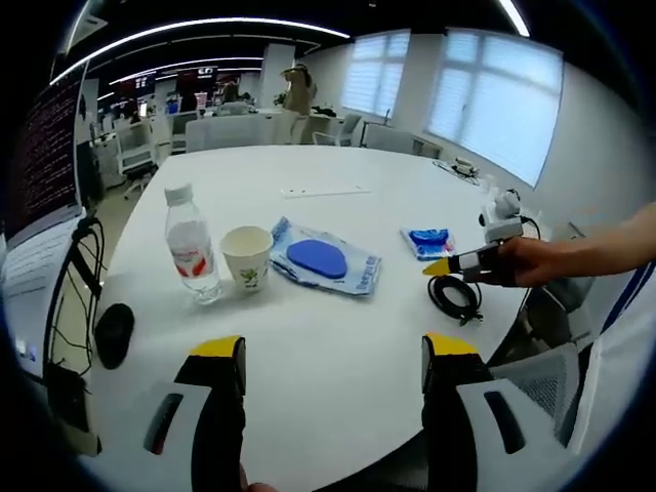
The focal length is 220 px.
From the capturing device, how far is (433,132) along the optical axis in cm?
242.6

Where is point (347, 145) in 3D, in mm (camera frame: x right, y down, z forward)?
(186, -1350, 2716)

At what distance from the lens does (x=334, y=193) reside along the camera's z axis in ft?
2.05

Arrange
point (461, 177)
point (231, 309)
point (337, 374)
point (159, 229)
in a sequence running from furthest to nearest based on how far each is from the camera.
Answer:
point (461, 177) > point (159, 229) > point (231, 309) > point (337, 374)

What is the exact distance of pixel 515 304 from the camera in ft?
1.19

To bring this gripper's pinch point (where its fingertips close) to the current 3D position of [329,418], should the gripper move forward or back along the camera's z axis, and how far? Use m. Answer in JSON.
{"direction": "forward", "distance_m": 0.058}

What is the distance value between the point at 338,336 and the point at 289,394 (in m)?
0.10

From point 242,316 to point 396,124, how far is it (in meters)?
3.48

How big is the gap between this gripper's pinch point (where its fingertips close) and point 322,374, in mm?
146

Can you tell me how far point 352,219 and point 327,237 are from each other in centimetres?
12.4

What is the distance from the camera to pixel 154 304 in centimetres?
23.5

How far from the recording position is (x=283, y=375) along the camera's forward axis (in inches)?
8.50

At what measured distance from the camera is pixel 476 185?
1.26 meters

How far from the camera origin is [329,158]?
939 millimetres

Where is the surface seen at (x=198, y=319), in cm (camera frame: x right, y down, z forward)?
(-18.8, 10.3, 24.5)

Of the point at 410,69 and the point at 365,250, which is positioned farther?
the point at 410,69

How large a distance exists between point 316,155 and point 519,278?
925mm

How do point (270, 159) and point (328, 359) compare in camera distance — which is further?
point (270, 159)

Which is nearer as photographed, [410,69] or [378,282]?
[378,282]

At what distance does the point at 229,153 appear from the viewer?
0.84m

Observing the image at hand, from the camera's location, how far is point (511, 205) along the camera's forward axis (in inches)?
9.81

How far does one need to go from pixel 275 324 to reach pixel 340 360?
0.324 ft

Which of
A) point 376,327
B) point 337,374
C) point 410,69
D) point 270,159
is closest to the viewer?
point 337,374

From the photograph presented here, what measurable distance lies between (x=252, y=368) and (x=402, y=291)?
26.7 cm

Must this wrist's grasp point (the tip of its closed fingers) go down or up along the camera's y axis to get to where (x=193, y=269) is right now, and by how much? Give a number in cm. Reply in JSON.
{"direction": "up", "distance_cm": 2.2}

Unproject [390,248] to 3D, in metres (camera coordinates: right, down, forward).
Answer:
(0.119, 0.008, 0.453)

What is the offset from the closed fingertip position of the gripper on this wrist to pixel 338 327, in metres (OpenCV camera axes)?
(0.009, 0.063, 0.160)
